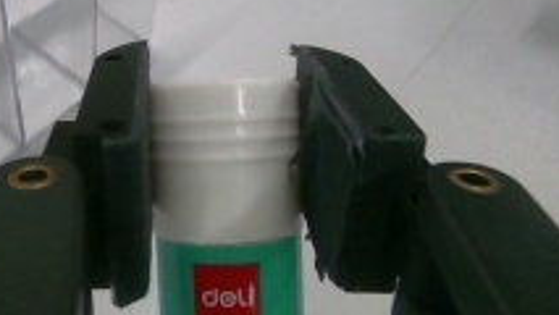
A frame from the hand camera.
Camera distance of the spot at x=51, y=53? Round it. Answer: 0.21 metres.
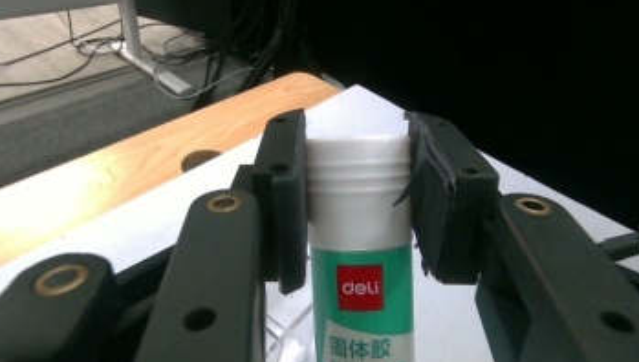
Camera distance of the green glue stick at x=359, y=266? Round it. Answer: 0.10 metres.
